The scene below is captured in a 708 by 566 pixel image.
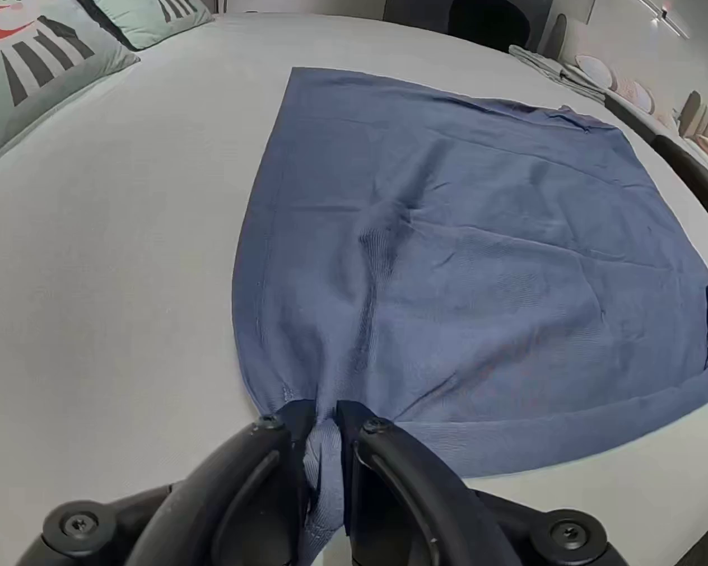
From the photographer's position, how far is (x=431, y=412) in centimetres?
14.6

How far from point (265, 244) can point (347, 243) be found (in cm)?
5.1

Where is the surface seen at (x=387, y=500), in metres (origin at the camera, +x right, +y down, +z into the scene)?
(0.009, 0.056, 0.070)

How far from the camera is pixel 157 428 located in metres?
0.12

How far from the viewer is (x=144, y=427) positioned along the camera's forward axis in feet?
0.39

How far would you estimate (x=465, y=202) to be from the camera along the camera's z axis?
0.24m

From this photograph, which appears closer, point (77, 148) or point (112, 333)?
point (112, 333)

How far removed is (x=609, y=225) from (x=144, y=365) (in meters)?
0.41

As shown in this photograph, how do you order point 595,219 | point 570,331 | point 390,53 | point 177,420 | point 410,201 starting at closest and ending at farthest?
point 177,420, point 570,331, point 410,201, point 595,219, point 390,53

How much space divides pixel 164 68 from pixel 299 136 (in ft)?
1.20

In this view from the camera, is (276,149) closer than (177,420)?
No

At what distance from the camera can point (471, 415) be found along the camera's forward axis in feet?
0.48

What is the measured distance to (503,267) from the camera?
20.3 centimetres

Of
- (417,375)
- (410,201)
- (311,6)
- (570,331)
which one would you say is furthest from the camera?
(311,6)

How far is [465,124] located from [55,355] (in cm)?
43.2

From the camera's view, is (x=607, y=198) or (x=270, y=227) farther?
(x=607, y=198)

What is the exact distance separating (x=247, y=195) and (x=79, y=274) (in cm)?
13.2

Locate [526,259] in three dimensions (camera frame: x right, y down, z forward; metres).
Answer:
(0.125, -0.016, 0.210)

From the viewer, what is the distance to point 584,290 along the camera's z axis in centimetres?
20.1

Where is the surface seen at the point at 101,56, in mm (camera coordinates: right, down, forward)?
(-420, -382, 325)

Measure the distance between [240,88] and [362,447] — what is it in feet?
1.36

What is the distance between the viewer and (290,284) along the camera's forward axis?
0.574 ft

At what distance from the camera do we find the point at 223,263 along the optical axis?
7.04 inches
